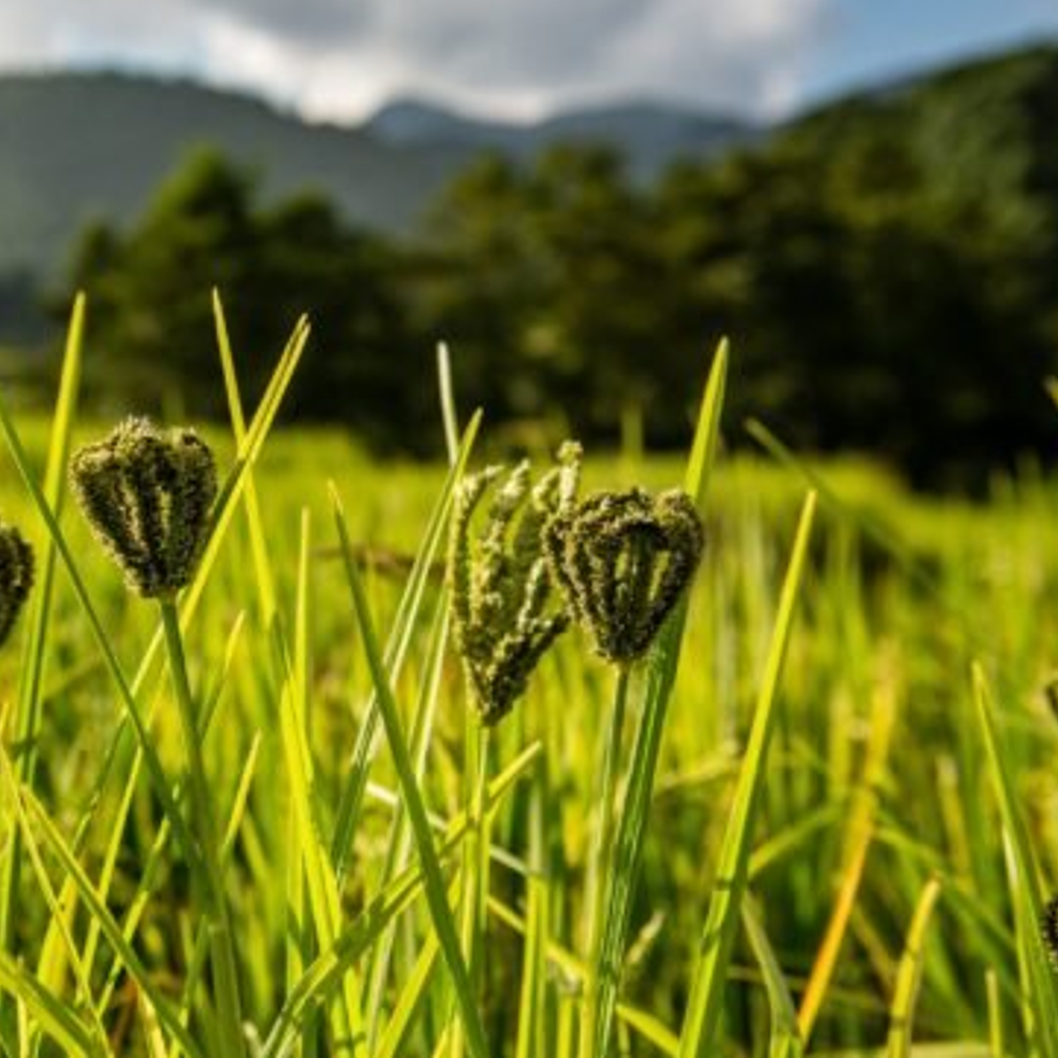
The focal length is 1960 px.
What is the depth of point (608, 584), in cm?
63.1
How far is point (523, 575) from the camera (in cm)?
63.2
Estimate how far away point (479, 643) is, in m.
0.632
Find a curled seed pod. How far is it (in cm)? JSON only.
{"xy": [508, 578], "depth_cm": 63.2}
